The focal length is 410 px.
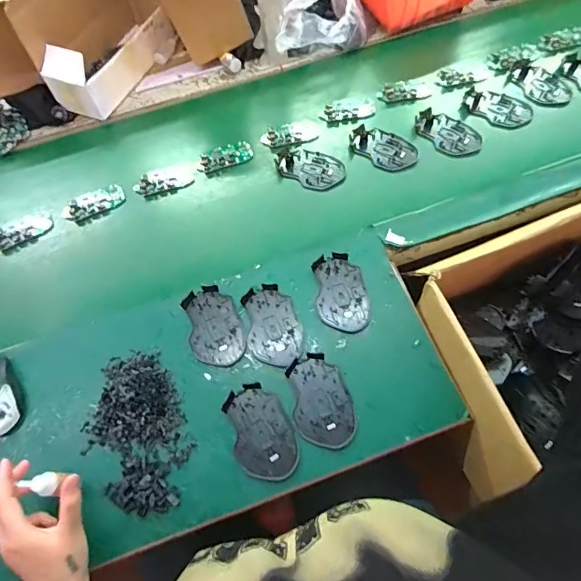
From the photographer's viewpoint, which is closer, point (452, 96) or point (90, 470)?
point (90, 470)

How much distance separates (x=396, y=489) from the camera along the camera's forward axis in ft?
1.72

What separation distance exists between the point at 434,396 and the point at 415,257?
8.38 inches

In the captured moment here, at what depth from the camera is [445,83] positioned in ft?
2.52

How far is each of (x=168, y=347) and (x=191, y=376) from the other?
54 millimetres

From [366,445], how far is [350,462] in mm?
26

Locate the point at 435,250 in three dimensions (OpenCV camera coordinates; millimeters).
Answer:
(220, -61, 627)

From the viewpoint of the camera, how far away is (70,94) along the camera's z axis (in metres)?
0.76

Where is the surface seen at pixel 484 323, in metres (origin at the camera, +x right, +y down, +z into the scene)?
(0.276, 0.047, 0.590)

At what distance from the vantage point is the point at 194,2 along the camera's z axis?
71.2 centimetres

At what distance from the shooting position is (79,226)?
2.238 ft

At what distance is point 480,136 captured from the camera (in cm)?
70.4

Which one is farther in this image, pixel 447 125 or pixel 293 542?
pixel 447 125

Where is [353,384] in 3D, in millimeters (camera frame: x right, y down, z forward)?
(80, 120, 527)

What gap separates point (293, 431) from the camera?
50.7 cm

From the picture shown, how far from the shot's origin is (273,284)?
59.3 centimetres

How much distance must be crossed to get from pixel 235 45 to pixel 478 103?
1.538ft

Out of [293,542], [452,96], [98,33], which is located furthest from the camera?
[98,33]

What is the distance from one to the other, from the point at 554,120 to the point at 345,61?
1.313ft

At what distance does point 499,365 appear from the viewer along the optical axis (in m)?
0.56

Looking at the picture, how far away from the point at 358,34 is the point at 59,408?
810 millimetres

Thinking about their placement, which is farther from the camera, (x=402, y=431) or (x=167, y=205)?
(x=167, y=205)

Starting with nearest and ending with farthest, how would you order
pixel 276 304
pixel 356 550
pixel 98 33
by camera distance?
pixel 356 550 → pixel 276 304 → pixel 98 33
